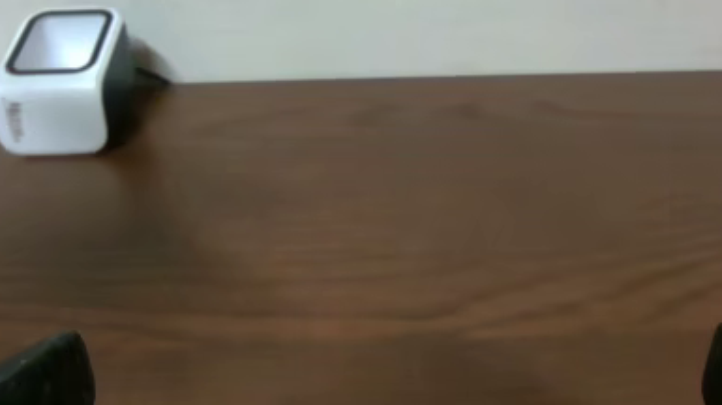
How far would the fingers have to move in a straight line to touch the white barcode scanner seen at column 60, row 90?
Answer: 45 centimetres
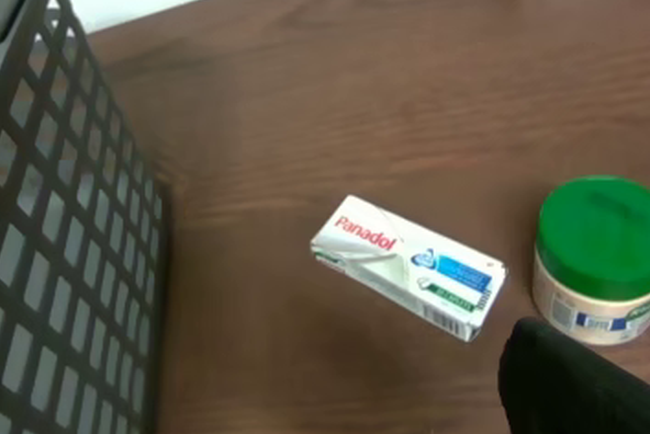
How far would the fingers have to move in a straight line to touch the green-lidded jar seen at column 606, row 232?
Answer: 29 centimetres
